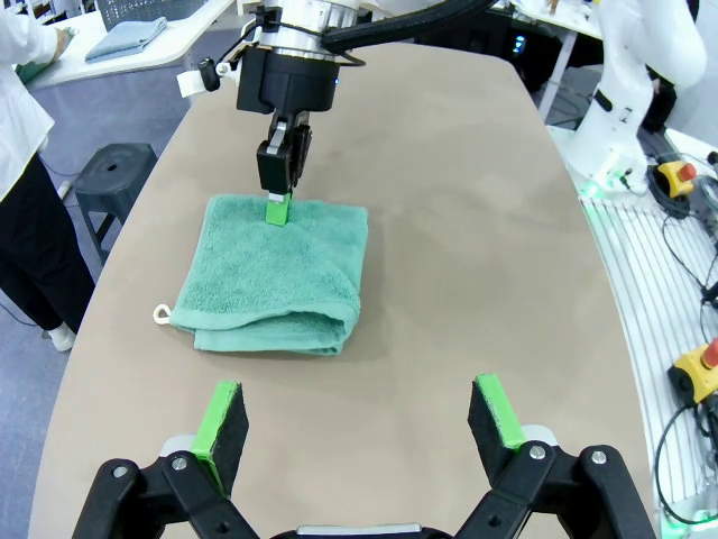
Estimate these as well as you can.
<question>the mint green towel near (x=282, y=275) how wide
In centimeters, please.</question>
<answer>Looks like 17.6 centimeters.</answer>
<question>Length of the straight line joining the mint green towel near (x=282, y=275) and the stool near (x=113, y=173), in centimeters?</question>
<answer>Approximately 112.6 centimeters.</answer>
<question>I need to know which is nearer the camera, the stool or the pale blue-grey towel near (x=127, y=38).</question>
<answer>The pale blue-grey towel is nearer the lens.</answer>
<question>Give me the range from the camera to the mint green towel near (x=282, y=275). In centimeters, please.</question>
<answer>Close to 39.8 centimeters.</answer>
